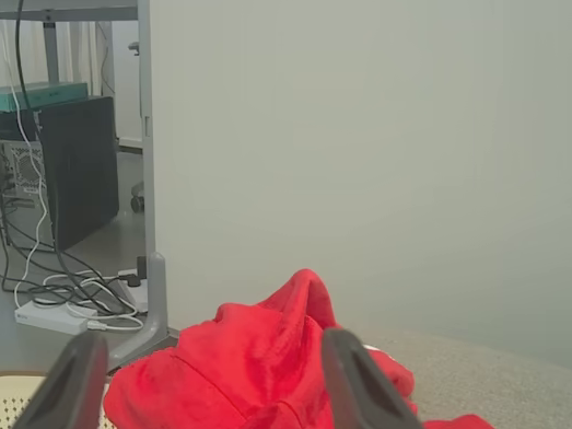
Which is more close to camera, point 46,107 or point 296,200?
point 296,200
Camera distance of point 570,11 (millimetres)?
703
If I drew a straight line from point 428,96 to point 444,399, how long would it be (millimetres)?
485
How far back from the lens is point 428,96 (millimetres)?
793
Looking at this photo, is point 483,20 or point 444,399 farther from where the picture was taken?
point 483,20
